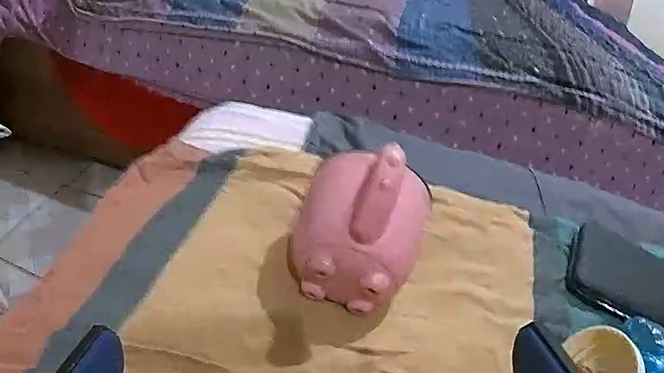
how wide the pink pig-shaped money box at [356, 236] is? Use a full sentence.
The breadth of the pink pig-shaped money box at [356, 236] is about 6.8 centimeters.
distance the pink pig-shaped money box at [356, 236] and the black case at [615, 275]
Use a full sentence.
Measured in 3D, the distance from the pink pig-shaped money box at [356, 236] to the black case at [615, 275] is 20.9 centimeters.
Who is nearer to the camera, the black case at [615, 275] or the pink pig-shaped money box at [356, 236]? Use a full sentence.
Comparing how far the black case at [615, 275] and the pink pig-shaped money box at [356, 236] are from the camera, the nearer is the pink pig-shaped money box.
